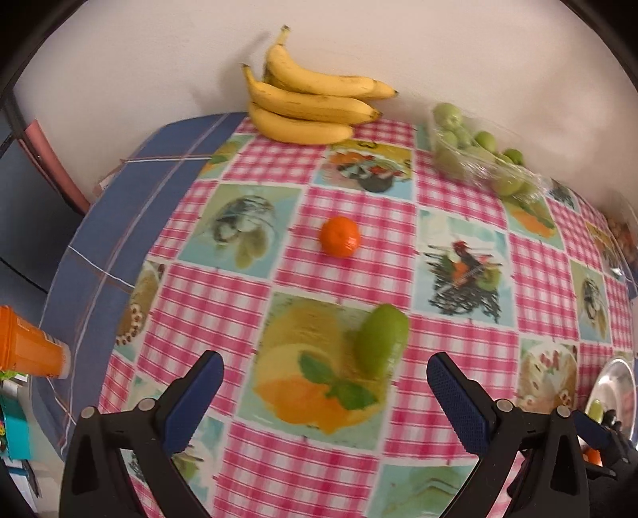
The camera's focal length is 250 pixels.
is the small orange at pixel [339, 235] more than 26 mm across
Yes.
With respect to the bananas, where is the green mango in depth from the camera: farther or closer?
Closer.
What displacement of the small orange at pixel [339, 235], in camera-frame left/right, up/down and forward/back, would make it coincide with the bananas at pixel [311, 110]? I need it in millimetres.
30 mm left, then 186 mm up, then 62 mm forward.
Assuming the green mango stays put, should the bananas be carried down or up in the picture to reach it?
Down.
